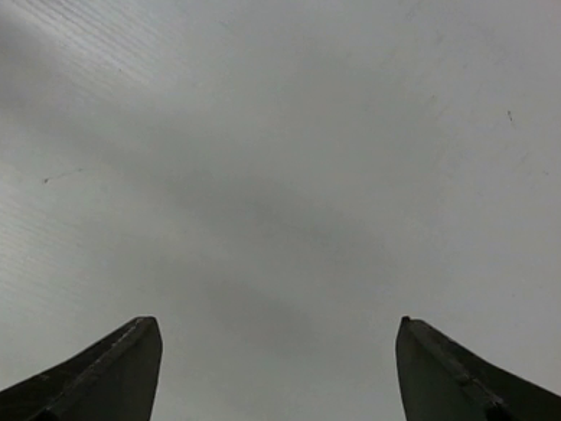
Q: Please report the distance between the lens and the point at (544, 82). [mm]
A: 347 mm
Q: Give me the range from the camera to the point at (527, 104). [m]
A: 0.35 m
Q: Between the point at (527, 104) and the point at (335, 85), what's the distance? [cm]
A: 12 cm
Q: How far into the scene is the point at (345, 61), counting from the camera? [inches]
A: 12 in
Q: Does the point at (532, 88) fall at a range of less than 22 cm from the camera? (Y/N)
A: N
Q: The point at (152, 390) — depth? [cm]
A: 14 cm
